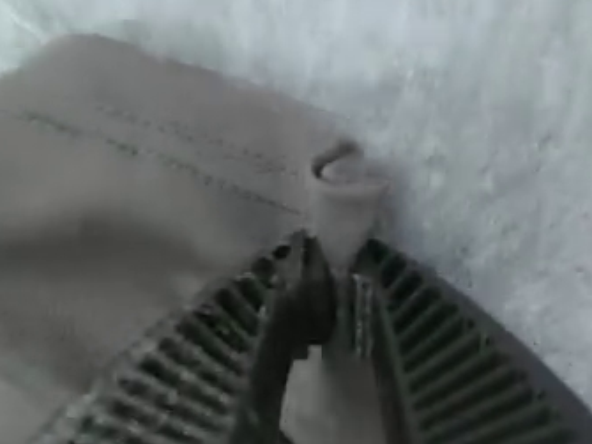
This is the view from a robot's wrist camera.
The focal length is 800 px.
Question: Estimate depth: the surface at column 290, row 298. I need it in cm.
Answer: 11.9 cm.

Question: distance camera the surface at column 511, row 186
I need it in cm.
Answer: 15.0 cm.

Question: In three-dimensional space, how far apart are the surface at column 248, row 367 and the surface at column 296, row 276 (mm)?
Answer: 23 mm.

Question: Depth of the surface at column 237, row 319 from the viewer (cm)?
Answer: 11.4 cm.

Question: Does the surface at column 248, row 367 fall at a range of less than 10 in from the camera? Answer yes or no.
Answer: Yes.

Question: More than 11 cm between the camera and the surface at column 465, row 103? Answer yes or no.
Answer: Yes.

